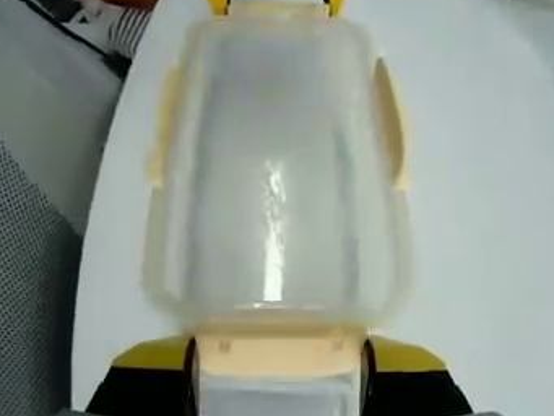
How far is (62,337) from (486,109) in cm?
42.7

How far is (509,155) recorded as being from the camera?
25.5 centimetres

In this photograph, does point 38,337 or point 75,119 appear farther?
point 75,119

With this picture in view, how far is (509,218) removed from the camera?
23.3cm

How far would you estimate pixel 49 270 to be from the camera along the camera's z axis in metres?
0.228

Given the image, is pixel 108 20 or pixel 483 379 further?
pixel 108 20

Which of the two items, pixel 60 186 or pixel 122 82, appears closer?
pixel 60 186

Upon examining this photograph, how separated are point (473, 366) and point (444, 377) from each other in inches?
6.36

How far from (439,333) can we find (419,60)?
0.810ft

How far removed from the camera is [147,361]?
87 millimetres

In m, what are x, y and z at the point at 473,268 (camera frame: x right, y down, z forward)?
(0.143, 0.046, 0.219)

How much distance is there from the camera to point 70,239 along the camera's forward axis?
0.249 m

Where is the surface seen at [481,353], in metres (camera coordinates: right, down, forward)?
(0.143, 0.104, 0.196)

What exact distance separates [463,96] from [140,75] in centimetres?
30.5

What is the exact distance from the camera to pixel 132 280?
8.60 inches

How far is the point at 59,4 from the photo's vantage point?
553 mm

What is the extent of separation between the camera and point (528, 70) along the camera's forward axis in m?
0.299

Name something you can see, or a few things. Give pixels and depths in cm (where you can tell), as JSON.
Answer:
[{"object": "clear plastic container", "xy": [277, 184]}, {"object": "white table", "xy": [553, 200], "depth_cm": 23.8}]
